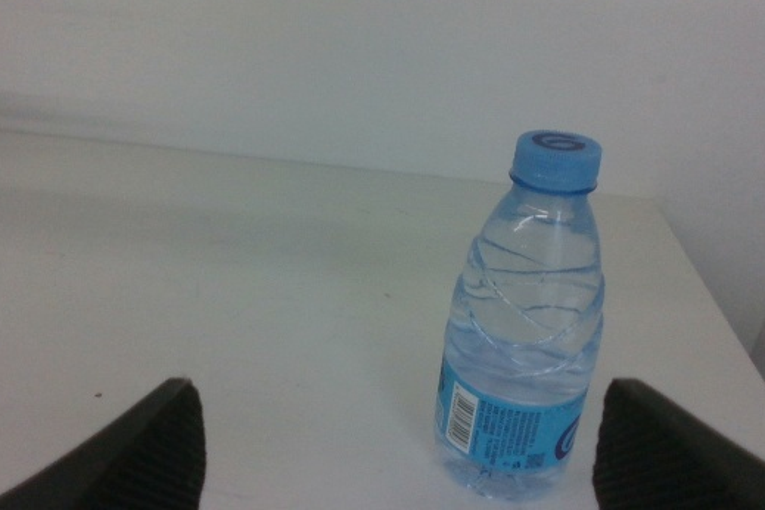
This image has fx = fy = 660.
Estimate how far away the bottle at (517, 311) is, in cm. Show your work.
Real size ≈ 6.0 cm
Edges: (452, 297), (601, 330)
Apparent size = sqrt((601 - 452)^2 + (330 - 297)^2) = 153 px
Distance from the camera = focal length * real size / apparent size = 660 * 6.0 / 153 = 25.9 cm
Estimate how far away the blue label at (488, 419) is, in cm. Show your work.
Real size ≈ 5.7 cm
Edges: (438, 407), (572, 439)
Apparent size = sqrt((572 - 438)^2 + (439 - 407)^2) = 138 px
Distance from the camera = focal length * real size / apparent size = 660 * 5.7 / 138 = 27.3 cm
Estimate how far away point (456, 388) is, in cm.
28.3
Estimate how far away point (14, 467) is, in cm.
30.0
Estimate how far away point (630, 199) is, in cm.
64.3
